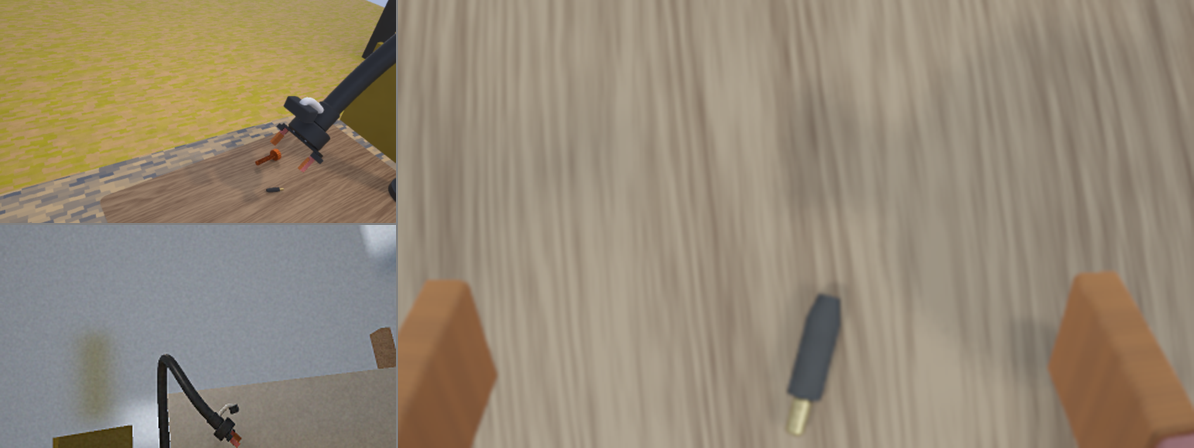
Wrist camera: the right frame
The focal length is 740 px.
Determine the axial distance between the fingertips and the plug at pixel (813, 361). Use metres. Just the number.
0.073
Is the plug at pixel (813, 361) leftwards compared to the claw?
Nope
